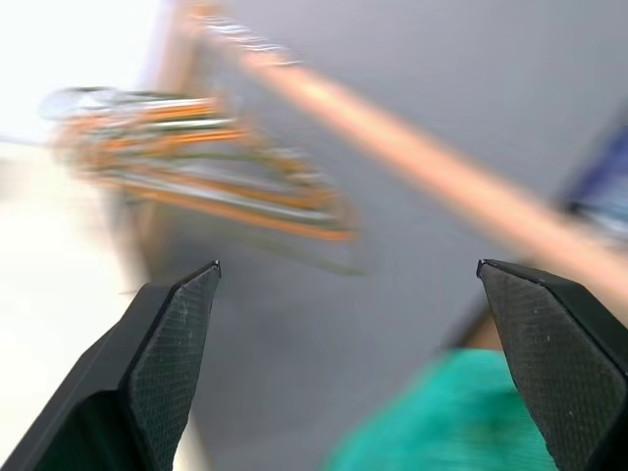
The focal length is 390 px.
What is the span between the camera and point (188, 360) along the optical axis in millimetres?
82

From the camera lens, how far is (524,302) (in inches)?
3.33

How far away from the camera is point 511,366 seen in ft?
0.300

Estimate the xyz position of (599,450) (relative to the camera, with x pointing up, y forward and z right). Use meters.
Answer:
(-0.036, 0.064, 0.048)

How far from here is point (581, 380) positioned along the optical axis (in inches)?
2.67

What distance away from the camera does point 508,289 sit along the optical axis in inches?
3.62

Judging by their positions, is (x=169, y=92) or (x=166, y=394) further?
(x=169, y=92)

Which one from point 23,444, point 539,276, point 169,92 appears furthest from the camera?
point 169,92

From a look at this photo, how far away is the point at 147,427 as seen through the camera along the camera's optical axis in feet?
0.209

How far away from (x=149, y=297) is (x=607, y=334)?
0.083 meters

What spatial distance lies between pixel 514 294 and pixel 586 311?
0.020 meters

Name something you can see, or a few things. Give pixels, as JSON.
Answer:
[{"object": "shorts", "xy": [461, 412]}]

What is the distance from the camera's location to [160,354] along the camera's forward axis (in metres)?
0.069

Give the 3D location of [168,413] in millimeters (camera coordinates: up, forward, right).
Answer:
(-33, 71, -27)

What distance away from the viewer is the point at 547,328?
0.076m

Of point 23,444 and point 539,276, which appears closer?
point 23,444

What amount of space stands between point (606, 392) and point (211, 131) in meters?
0.388

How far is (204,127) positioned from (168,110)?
0.159 feet
